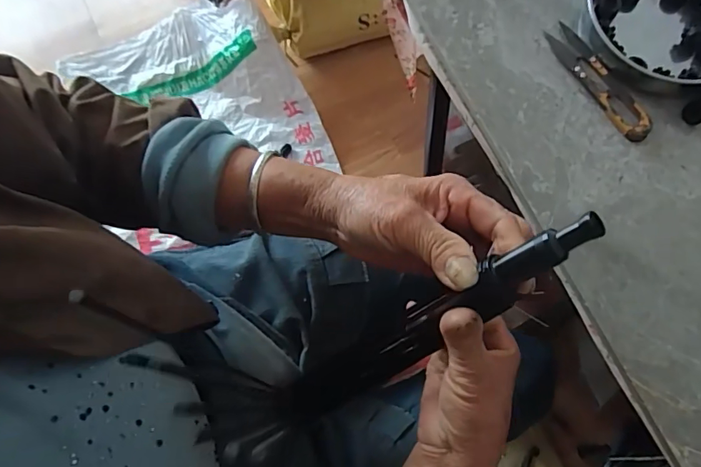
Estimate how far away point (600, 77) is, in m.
0.38
